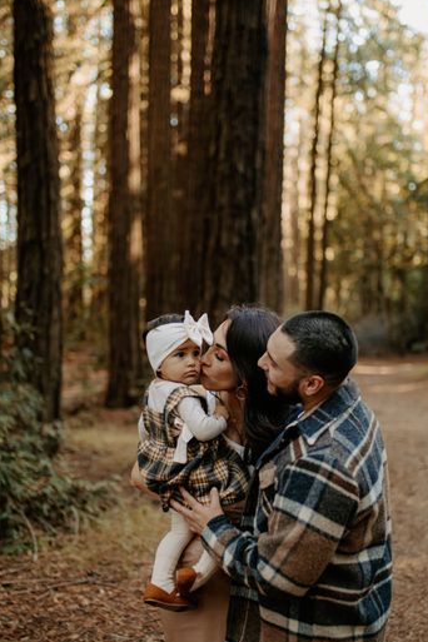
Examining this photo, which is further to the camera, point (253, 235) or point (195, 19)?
point (195, 19)

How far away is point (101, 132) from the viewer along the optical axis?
24.8 meters

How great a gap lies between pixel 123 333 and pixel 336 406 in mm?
10197

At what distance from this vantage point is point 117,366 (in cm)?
1216

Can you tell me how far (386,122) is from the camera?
26.8 metres

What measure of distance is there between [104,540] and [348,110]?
23998 millimetres

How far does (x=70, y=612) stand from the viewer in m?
4.40

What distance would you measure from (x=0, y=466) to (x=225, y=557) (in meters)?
4.12

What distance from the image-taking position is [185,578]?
2.24 meters

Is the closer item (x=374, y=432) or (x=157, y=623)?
(x=374, y=432)

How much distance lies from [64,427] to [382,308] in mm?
22367

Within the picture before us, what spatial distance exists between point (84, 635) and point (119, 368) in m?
8.15

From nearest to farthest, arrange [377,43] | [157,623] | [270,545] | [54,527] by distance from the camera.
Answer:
[270,545]
[157,623]
[54,527]
[377,43]

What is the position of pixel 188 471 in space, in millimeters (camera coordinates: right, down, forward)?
(-92, 536, 2339)

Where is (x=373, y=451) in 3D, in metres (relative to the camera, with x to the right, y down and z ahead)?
(0.49, 0.40, 2.00)

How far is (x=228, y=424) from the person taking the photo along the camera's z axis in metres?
2.45

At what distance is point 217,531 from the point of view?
2.14m

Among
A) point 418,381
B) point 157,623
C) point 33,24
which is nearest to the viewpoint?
point 157,623

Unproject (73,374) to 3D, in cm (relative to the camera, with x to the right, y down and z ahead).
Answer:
(-319, 123, 1509)

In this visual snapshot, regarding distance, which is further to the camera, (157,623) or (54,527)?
(54,527)

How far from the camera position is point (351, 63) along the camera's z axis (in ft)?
71.9

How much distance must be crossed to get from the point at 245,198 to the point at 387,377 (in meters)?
14.2

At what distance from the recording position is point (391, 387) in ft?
54.3
